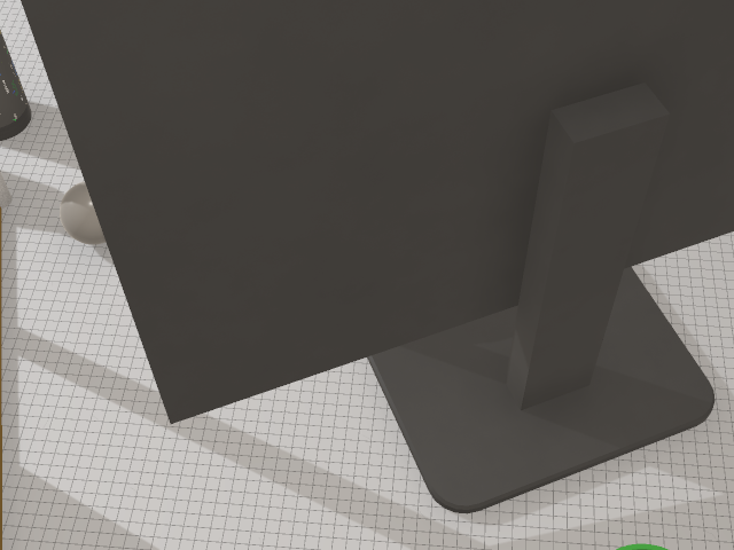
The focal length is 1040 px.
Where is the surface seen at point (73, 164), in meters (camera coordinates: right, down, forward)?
(-0.248, -0.094, 0.894)

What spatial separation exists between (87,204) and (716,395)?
1.606 ft

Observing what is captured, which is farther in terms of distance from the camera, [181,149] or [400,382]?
[400,382]

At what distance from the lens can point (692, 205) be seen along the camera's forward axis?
2.159 ft

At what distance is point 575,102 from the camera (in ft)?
1.75

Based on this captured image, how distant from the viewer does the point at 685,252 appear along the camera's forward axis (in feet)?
2.71

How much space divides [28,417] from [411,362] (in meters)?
0.28

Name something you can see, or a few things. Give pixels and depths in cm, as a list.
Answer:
- monitor [452,197]: 55.8 cm

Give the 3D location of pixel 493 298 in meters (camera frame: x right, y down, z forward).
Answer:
(0.080, 0.015, 0.654)

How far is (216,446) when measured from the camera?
0.73 metres

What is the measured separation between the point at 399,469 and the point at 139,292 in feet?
0.88

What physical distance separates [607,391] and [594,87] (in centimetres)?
28.1

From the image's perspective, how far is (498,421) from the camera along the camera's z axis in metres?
0.73

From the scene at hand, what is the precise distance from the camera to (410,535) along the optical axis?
2.263 feet

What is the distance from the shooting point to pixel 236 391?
0.62 metres

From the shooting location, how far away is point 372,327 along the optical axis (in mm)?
627
